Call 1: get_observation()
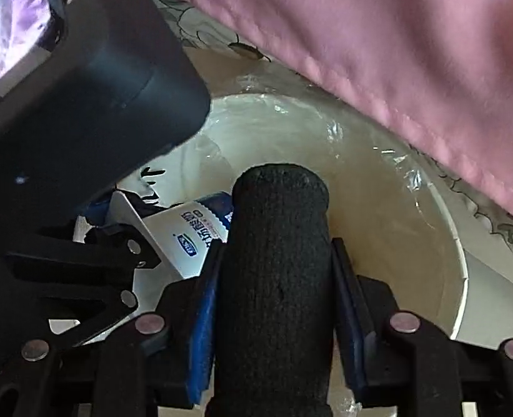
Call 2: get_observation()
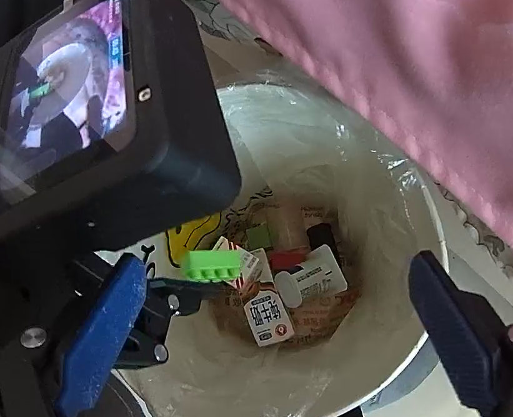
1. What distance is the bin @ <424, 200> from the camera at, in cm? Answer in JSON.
{"value_cm": 23.0}
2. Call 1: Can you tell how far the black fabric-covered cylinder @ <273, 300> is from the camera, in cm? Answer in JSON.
{"value_cm": 9.2}
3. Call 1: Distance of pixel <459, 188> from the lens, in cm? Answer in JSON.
{"value_cm": 22.1}
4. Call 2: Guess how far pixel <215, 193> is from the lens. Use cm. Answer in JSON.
{"value_cm": 8.5}
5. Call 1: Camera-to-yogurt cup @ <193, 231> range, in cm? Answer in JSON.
{"value_cm": 16.7}
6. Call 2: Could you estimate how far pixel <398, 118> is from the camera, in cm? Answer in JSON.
{"value_cm": 13.2}
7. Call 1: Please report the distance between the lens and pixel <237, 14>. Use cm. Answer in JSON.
{"value_cm": 12.7}
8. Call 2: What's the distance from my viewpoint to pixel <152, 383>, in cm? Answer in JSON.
{"value_cm": 23.9}
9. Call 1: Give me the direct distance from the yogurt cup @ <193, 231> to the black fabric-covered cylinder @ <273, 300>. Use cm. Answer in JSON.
{"value_cm": 8.2}
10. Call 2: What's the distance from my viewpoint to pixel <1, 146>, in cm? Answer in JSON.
{"value_cm": 8.2}
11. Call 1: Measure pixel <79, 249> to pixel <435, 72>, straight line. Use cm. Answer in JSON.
{"value_cm": 12.8}
